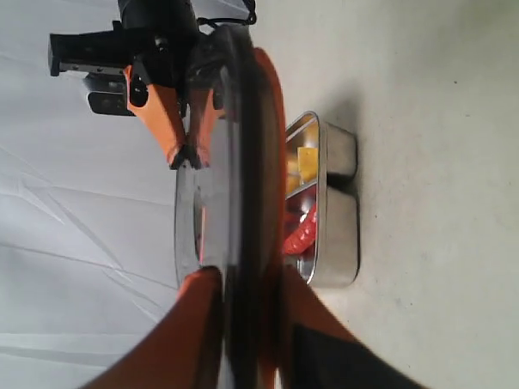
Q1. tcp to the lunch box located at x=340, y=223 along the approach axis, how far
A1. 12.2 inches

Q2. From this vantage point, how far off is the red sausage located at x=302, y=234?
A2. 20.8 inches

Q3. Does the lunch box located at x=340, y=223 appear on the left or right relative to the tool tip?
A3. right

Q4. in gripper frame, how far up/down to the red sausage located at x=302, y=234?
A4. down: 6.7 inches

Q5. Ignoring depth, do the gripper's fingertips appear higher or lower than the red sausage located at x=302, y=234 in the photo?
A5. lower

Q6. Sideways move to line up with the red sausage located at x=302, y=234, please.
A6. right: 2.8 inches

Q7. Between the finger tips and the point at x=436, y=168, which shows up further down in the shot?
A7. the finger tips

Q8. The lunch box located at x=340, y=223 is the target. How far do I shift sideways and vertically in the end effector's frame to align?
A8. right: 4.1 inches, then down: 4.9 inches

